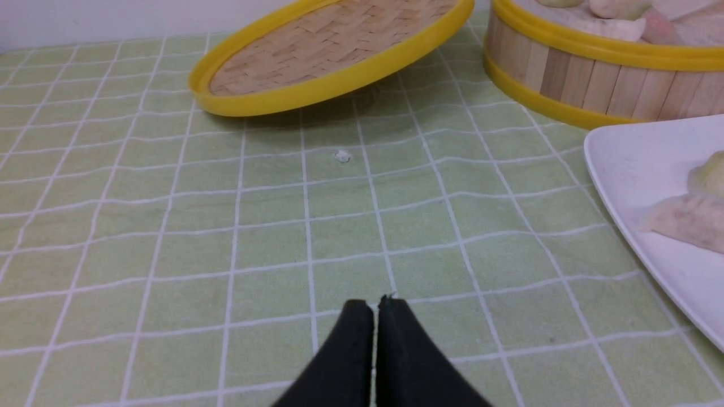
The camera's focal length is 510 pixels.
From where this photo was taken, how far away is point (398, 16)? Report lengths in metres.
0.479 metres

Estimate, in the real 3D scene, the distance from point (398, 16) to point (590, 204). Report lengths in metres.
0.255 metres

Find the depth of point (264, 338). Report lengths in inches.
10.7 inches

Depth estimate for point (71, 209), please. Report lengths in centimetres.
35.3 centimetres

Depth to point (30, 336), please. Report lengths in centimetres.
27.7 centimetres

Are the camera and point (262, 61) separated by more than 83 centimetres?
no

